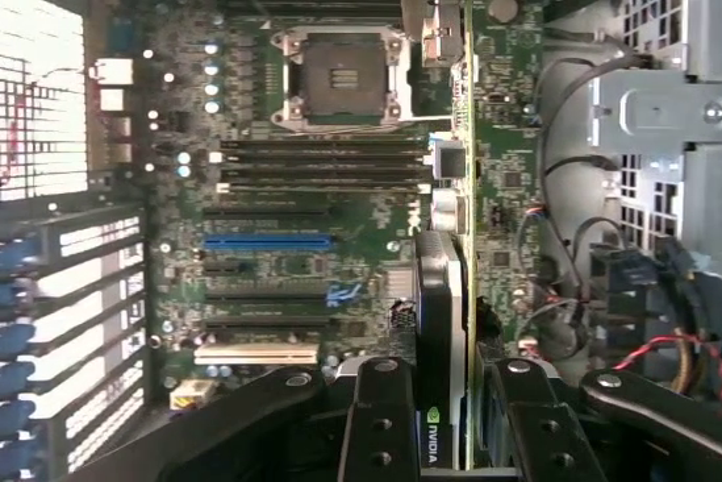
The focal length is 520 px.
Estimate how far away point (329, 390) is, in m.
0.103
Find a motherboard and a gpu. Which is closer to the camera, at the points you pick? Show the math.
Motherboard: at (330, 181), depth: about 37.1 cm
Gpu: at (460, 244), depth: about 14.6 cm
Compare the depths: 14.6 < 37.1
Closer to the camera: gpu
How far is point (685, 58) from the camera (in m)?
0.300
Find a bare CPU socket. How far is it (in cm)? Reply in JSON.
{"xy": [341, 77], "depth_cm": 37.0}
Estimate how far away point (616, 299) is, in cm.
31.1
